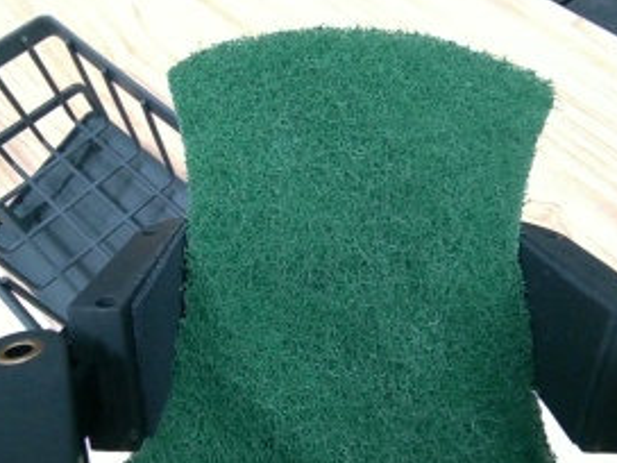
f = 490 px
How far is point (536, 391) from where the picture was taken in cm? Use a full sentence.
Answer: Looking through the camera, point (536, 391) is about 7.7cm away.
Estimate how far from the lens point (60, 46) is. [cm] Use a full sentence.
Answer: Point (60, 46) sits 36.0cm from the camera.
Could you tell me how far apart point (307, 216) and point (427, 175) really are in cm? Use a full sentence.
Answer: The direct distance between point (307, 216) and point (427, 175) works out to 1.9cm.
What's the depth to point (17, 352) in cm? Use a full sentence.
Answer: In this image, the depth of point (17, 352) is roughly 6.4cm.
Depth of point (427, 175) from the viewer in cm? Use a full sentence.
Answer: Point (427, 175) sits 7.6cm from the camera.
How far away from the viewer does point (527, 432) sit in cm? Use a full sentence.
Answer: The camera is separated from point (527, 432) by 7.2cm.
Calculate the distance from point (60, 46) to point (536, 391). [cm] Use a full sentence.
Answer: The distance from point (60, 46) to point (536, 391) is 39.2cm.
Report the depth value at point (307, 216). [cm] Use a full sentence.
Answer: Point (307, 216) has a depth from the camera of 7.5cm.
